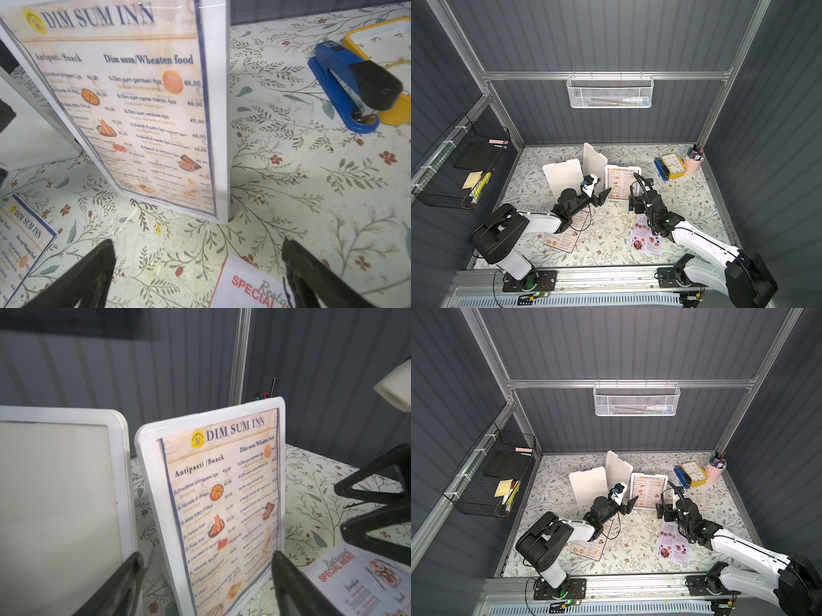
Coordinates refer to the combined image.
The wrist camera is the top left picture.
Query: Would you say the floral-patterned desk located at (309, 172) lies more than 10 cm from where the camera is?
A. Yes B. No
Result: A
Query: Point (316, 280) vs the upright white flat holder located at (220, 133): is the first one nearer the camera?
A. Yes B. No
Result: A
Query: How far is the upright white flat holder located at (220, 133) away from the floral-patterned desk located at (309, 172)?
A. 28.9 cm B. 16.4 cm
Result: B
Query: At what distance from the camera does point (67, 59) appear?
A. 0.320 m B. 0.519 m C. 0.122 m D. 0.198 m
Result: C
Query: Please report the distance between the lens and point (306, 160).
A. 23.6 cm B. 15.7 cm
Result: A
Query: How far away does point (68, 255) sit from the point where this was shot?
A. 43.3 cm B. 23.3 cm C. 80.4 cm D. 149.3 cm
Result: B
